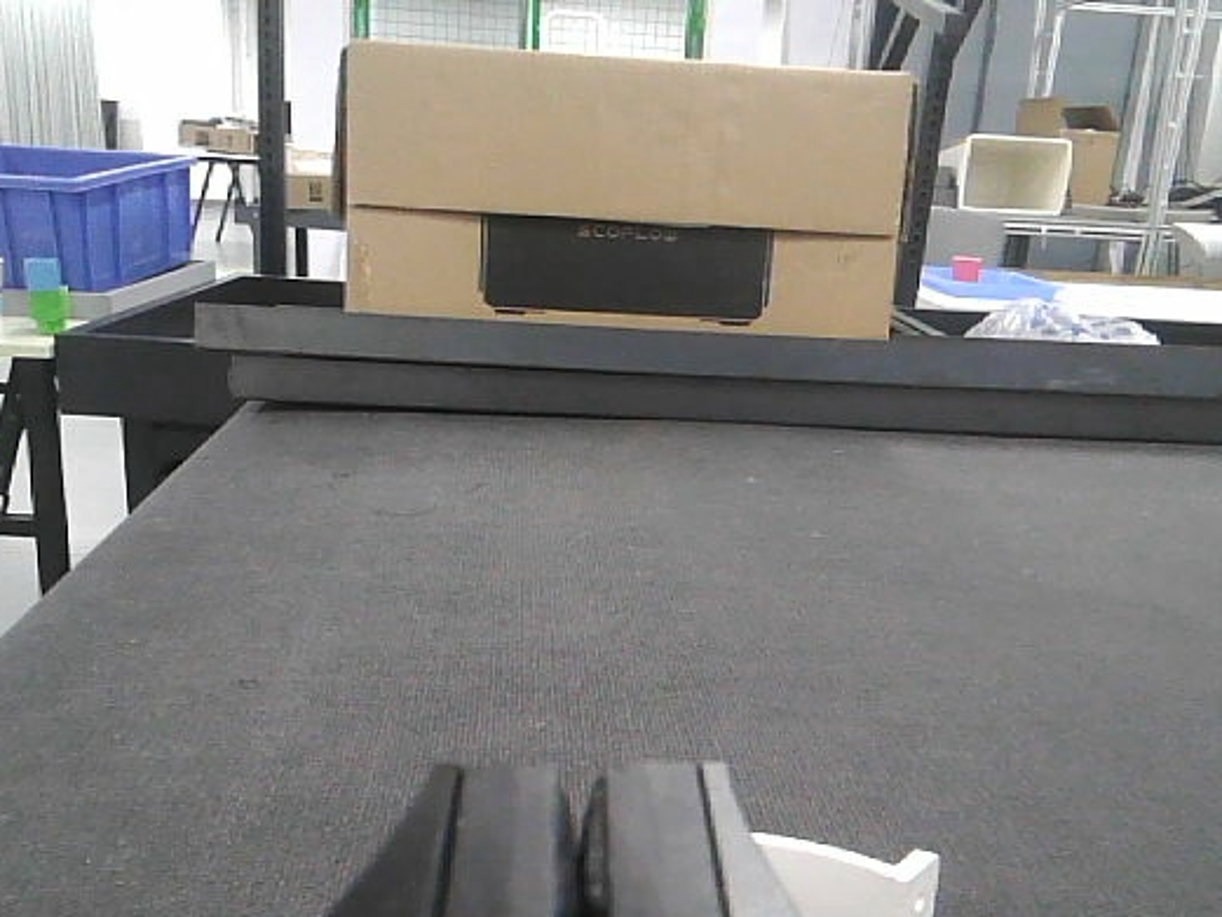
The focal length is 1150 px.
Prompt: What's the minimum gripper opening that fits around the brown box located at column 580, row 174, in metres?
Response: I'd say 0.216 metres.

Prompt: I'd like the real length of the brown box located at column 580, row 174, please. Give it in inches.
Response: Somewhere around 18.1 inches.

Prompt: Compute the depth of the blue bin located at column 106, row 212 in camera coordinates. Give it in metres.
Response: Maybe 1.586 metres.

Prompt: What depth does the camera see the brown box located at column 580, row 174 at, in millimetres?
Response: Around 956 millimetres.

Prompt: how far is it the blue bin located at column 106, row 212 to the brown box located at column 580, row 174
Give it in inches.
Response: Looks like 35.7 inches.

